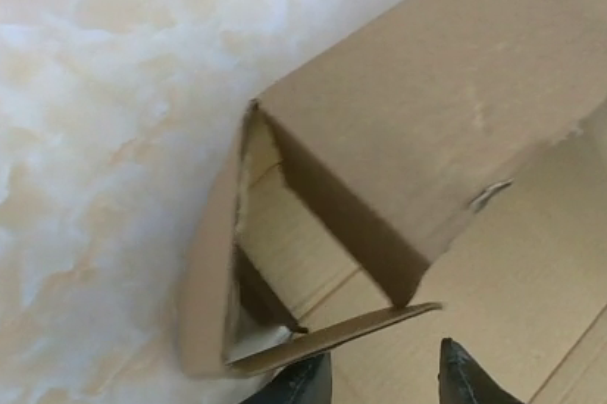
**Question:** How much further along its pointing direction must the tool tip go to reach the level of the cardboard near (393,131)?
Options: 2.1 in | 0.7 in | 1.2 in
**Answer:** 0.7 in

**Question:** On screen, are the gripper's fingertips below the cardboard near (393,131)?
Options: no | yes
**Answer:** yes

